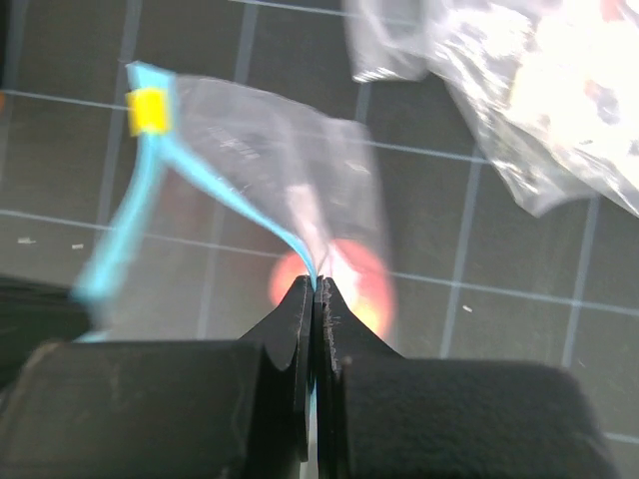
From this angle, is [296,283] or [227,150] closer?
[296,283]

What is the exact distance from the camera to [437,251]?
335mm

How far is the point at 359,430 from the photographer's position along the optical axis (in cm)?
3.0

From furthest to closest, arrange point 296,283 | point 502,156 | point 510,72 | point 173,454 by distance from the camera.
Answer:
point 502,156 → point 510,72 → point 296,283 → point 173,454

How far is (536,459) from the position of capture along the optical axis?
29 mm

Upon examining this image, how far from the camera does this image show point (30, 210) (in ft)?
1.142

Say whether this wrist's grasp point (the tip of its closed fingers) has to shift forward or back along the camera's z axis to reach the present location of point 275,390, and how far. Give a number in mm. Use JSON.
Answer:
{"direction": "back", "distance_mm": 104}

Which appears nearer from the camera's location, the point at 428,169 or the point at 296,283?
the point at 296,283

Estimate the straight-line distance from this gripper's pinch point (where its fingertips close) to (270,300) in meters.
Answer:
0.200

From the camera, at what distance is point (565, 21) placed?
0.293 m

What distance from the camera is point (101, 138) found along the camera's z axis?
0.344 meters

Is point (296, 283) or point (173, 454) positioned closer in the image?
point (173, 454)

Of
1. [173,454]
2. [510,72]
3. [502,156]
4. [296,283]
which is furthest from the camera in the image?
[502,156]

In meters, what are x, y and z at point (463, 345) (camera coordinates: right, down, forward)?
(0.123, 0.092, 0.336)

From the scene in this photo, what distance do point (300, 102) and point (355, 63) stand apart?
0.058m

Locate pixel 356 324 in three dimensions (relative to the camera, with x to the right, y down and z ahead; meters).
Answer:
(0.009, 0.021, 0.095)

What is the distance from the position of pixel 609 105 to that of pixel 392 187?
0.567ft

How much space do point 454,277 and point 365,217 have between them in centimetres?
9.3

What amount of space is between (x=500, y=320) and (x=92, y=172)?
1.251ft

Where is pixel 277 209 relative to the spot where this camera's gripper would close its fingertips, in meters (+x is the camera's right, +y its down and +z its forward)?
(-0.031, -0.041, 0.157)

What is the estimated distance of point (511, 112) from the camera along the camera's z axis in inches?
12.10

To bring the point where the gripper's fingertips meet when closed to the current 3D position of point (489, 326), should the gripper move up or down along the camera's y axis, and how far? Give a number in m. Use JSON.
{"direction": "down", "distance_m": 0.058}

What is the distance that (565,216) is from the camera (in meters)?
0.331

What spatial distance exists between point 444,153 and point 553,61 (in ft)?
0.333

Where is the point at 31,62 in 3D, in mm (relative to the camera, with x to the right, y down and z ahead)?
(-258, -157, 345)

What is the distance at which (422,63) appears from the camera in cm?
32.4

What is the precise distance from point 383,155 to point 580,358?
0.244 metres
